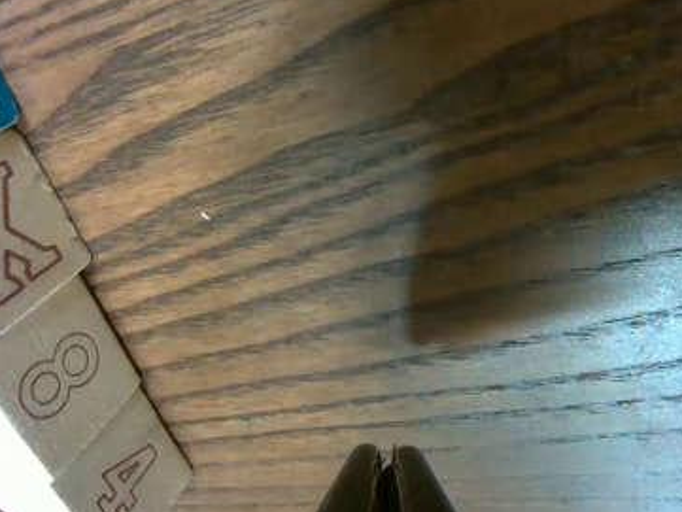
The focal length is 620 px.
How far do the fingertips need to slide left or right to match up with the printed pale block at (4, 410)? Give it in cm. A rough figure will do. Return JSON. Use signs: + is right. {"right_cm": -7}
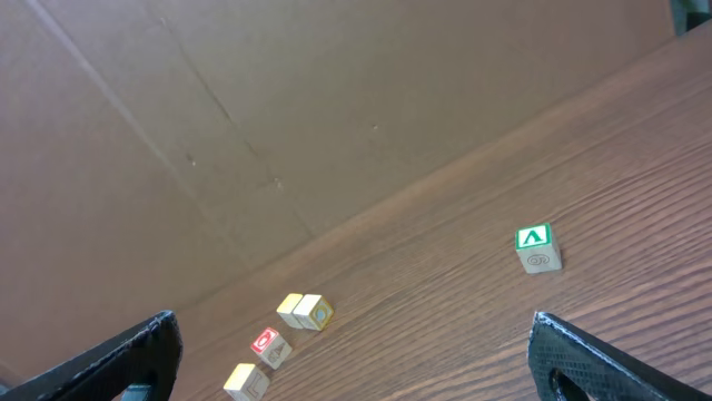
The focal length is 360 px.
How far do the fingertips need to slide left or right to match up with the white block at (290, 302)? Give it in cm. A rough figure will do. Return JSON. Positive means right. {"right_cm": -8}
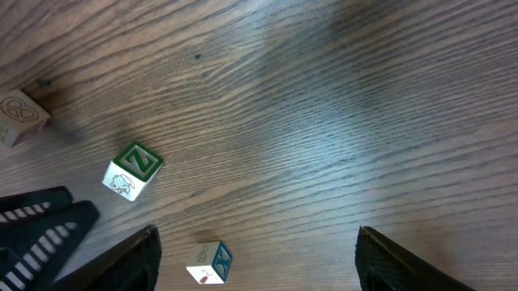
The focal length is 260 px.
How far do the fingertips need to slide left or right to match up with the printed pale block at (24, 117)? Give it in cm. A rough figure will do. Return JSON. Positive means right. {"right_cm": -18}
